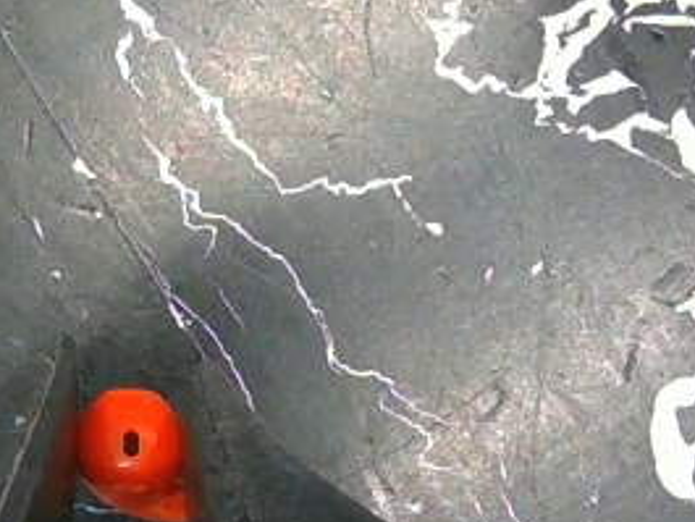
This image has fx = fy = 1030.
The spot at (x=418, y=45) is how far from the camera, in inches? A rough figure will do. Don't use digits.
Seven inches.
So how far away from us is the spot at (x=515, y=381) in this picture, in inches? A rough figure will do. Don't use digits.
Seven inches.
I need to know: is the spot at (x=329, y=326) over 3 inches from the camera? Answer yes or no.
Yes.
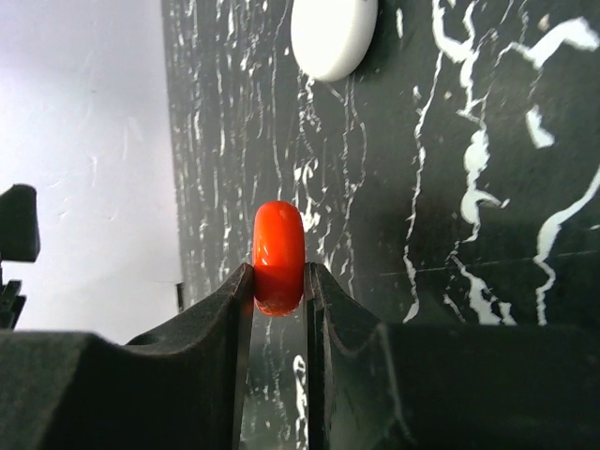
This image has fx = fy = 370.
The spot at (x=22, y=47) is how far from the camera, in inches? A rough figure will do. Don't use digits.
Twenty-three inches.
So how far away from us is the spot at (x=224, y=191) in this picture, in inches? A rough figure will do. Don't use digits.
Fifteen inches.
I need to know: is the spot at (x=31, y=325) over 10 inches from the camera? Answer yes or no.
Yes.
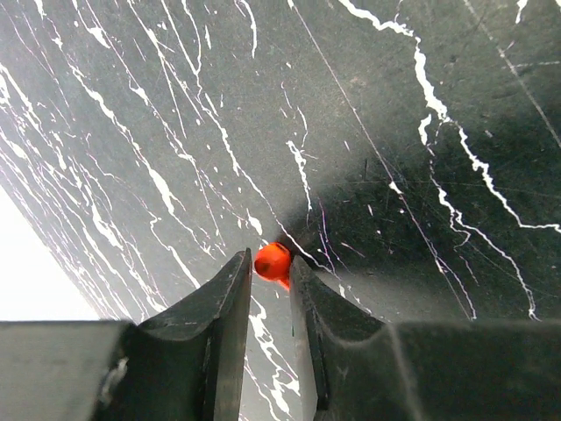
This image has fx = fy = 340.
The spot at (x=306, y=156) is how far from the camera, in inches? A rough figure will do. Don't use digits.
Five inches.
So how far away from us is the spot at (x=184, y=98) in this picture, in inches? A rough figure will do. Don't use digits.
Six inches.
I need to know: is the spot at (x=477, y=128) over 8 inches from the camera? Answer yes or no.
No.
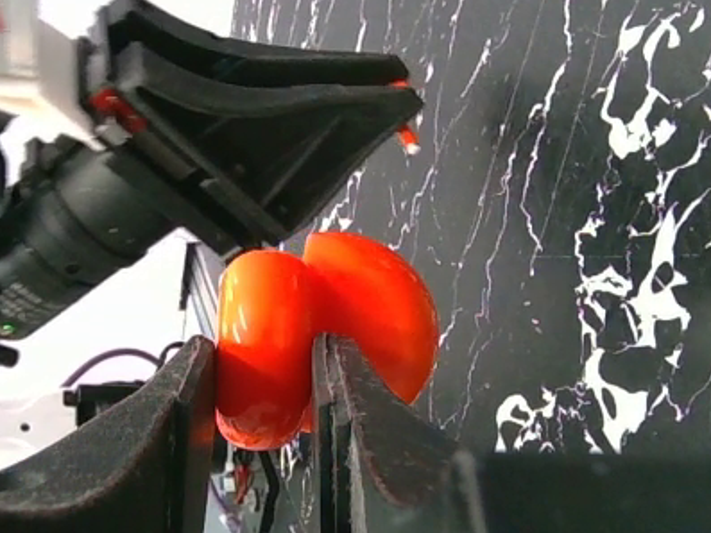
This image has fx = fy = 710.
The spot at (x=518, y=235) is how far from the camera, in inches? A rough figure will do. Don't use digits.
Ten inches.
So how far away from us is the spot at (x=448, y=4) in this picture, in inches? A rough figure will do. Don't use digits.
Thirteen inches.
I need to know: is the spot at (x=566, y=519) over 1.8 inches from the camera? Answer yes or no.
No.
